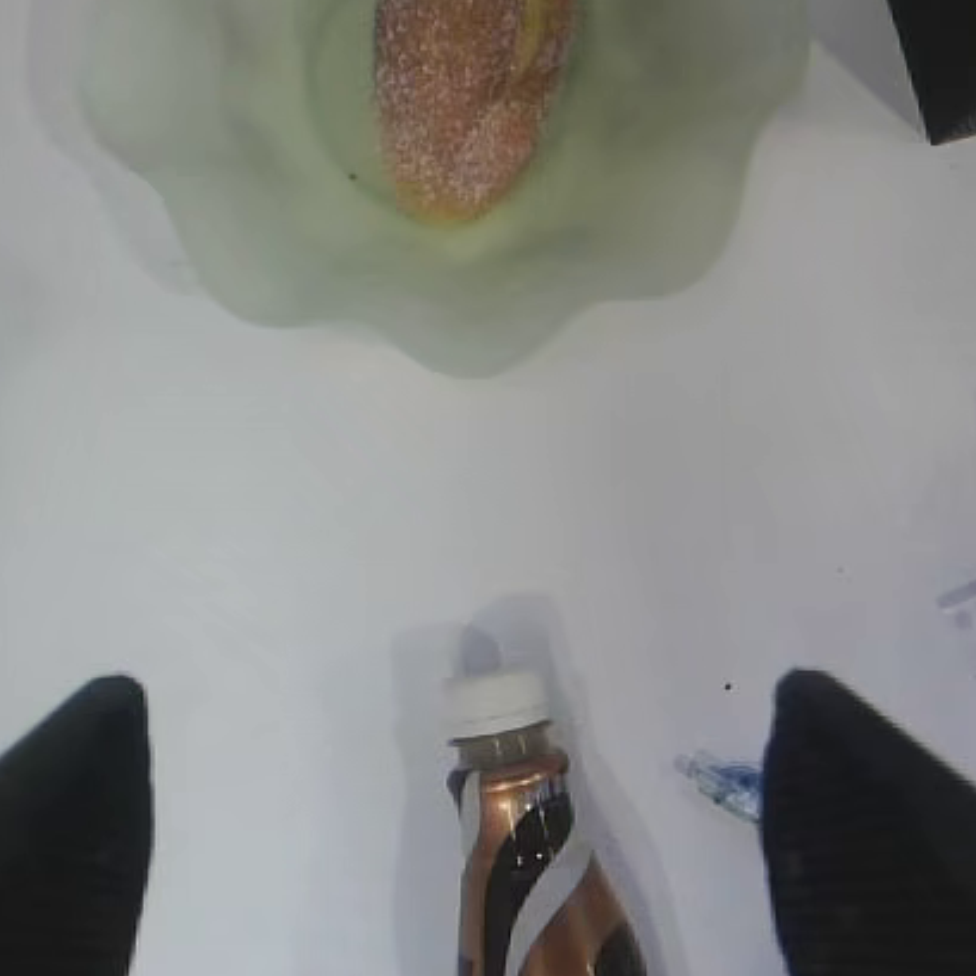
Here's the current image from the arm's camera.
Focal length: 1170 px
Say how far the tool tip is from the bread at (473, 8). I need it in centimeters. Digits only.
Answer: 27.5
